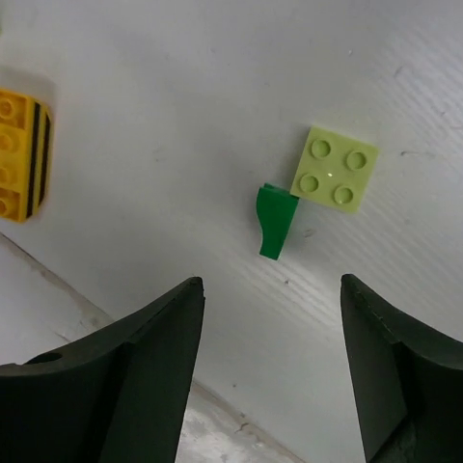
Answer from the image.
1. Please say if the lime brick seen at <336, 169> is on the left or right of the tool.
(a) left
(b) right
b
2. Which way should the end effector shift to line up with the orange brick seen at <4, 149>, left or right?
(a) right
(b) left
b
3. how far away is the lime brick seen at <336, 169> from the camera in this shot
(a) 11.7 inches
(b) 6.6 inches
b
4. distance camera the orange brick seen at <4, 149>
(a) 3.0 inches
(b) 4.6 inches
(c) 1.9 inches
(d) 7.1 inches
d
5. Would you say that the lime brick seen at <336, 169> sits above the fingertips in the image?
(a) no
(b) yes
b
